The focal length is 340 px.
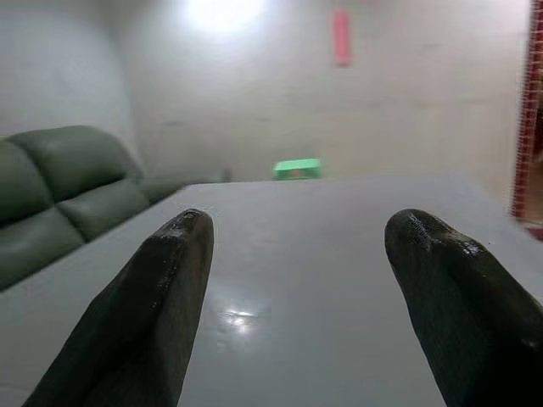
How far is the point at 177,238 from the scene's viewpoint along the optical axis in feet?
0.252

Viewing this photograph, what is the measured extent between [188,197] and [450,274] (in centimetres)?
90.6

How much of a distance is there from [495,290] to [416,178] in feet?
2.890

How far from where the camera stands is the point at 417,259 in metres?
0.084

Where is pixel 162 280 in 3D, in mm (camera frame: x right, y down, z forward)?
(-20, 15, 65)

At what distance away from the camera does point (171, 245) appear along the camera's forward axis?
7.4cm

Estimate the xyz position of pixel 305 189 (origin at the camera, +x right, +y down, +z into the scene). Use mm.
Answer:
(92, -24, 885)

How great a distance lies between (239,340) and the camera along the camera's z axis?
13.60 inches

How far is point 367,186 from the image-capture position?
859 mm

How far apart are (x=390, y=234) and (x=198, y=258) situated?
5.7cm

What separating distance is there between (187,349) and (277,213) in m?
0.710

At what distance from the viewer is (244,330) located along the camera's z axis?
14.20 inches

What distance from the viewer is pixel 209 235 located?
0.336ft

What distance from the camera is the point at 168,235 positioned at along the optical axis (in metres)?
0.079

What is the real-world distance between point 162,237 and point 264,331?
0.307 meters

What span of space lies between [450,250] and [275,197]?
0.789 meters

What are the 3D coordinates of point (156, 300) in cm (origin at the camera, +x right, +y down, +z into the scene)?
(-2.0, 1.8, 6.1)

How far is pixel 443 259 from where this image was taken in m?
0.073
